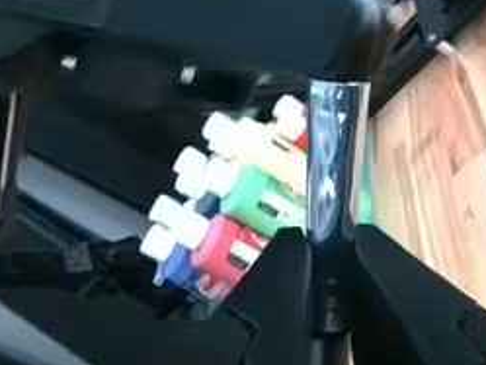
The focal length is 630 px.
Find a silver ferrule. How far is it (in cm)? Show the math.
Location: (330, 151)
Edge pixels: (328, 263), (339, 80)
Size in the image = sqrt((339 - 328)**2 + (263 - 80)**2) = 183 px
Physical size ~ 2.9 cm
Depth = focal length * physical size / size in the image = 630 * 2.9 / 183 = 10.0 cm
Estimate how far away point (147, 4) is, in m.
0.098
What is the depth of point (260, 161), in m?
0.546
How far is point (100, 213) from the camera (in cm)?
303.6
